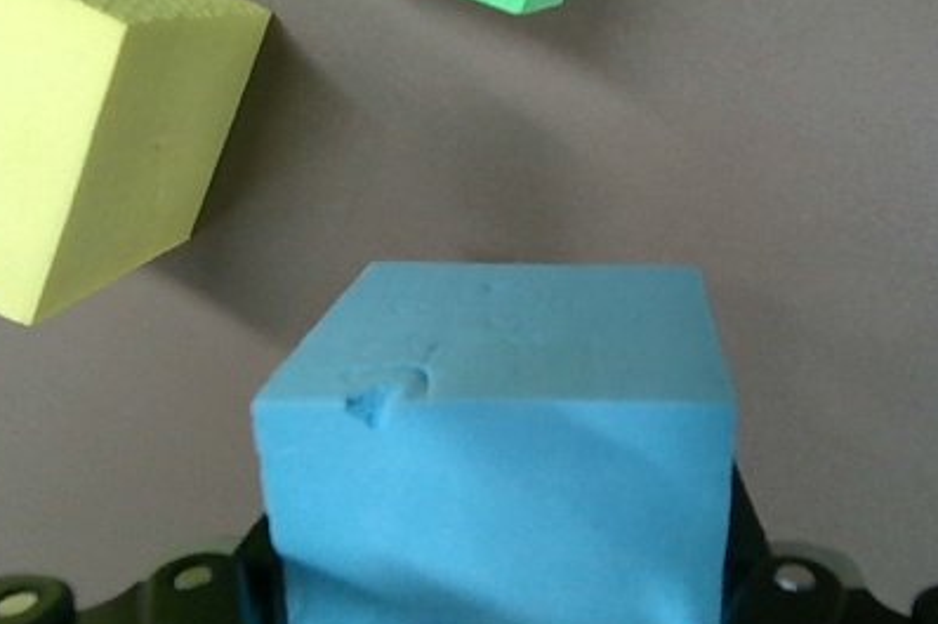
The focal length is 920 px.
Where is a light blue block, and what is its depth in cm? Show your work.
Location: (493, 443)
Edge pixels: (265, 498), (727, 498)
Size in pixels = 727 − 265 = 462 px
Physical size ≈ 5.9 cm
Depth = focal length × physical size / size in pixels = 920 × 5.9 / 462 = 11.7 cm
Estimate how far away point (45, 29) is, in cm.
15.7
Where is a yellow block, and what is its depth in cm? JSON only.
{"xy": [34, 83], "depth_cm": 16.0}
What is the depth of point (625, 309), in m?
0.144
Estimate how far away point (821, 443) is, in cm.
22.3
